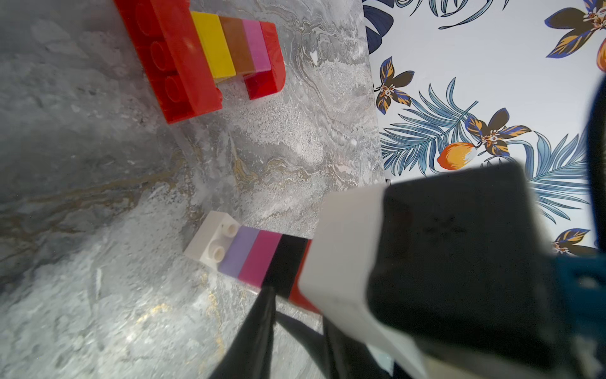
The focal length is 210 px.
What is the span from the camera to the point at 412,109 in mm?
582

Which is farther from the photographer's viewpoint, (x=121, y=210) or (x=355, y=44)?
(x=355, y=44)

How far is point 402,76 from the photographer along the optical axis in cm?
56.0

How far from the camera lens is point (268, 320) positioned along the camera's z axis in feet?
0.28

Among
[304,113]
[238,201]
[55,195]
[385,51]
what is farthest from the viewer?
[385,51]

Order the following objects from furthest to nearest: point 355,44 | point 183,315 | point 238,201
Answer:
point 355,44, point 238,201, point 183,315

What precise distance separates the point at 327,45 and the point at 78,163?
282mm

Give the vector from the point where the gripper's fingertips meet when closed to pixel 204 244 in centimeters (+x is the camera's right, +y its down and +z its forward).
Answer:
(-5.7, -1.4, 3.3)

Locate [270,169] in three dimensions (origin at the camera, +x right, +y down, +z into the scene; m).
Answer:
(-0.025, -0.009, 0.192)

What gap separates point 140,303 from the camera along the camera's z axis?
4.36 inches

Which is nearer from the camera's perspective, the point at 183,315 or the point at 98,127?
the point at 98,127

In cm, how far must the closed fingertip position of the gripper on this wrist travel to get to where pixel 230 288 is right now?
8.5

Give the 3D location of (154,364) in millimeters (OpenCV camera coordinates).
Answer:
(-79, 96, 117)

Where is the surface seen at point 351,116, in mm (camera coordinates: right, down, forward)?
(91, -102, 362)

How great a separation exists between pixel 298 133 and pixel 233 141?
3.50 inches

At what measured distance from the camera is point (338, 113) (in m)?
0.31

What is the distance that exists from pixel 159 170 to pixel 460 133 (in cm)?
67.3

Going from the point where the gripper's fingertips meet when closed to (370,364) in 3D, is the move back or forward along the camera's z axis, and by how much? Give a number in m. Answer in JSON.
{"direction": "back", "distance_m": 0.038}

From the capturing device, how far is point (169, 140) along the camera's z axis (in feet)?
0.40

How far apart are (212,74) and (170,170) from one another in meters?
0.06

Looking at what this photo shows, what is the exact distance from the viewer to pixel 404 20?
1.649 feet

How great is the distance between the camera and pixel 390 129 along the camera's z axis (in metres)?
0.64

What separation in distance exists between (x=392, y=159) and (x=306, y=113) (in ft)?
1.73

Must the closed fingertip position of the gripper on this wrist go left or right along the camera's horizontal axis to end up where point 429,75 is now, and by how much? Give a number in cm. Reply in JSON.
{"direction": "right", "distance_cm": 32.7}

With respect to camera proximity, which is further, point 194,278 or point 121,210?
point 194,278

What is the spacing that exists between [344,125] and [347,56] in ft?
0.34

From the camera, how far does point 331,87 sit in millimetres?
292
